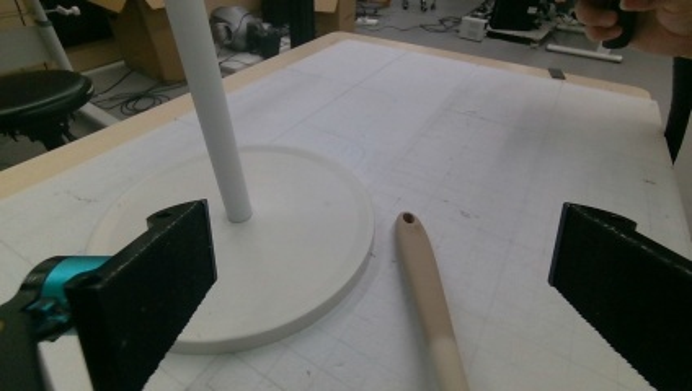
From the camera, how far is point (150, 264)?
I'd estimate 6.4 centimetres.
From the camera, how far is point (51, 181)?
I'd estimate 32.3 centimetres.
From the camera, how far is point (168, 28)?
I'd estimate 194.0 centimetres.
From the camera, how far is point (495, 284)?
I'd estimate 24.3 centimetres.
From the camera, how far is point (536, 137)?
I'd estimate 40.3 centimetres.
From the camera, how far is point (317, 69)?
I'd estimate 55.3 centimetres.
